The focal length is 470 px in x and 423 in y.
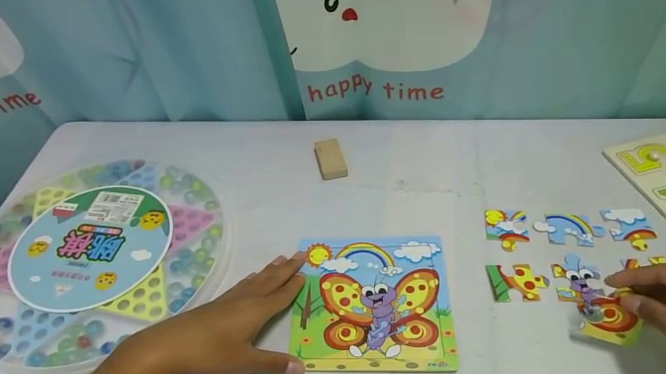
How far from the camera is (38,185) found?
1.901ft

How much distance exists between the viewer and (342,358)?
1.351 ft

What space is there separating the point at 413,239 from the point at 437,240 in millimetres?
25

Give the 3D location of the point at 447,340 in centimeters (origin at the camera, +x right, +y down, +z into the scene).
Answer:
(10.1, 15.0, 41.2)

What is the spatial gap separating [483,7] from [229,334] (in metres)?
0.414

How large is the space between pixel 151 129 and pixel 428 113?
1.212 feet

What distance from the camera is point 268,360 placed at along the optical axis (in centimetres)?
39.2

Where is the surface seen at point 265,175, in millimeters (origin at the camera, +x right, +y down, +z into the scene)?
(-81, -15, 567)

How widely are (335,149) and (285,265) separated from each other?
0.182m

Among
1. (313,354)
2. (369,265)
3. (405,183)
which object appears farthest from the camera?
(405,183)

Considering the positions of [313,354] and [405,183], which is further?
[405,183]

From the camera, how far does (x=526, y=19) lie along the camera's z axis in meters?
0.484

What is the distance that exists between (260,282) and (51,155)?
38.5cm

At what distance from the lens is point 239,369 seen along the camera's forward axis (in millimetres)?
375

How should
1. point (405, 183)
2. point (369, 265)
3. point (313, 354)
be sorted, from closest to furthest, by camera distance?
point (313, 354)
point (369, 265)
point (405, 183)

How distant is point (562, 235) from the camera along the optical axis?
1.582 feet

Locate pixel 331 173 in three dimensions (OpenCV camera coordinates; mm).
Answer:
(-2, -18, 561)

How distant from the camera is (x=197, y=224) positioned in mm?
510

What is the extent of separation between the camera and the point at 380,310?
440 mm

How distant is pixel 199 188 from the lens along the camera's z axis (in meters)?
0.553

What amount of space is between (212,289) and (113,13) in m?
0.359
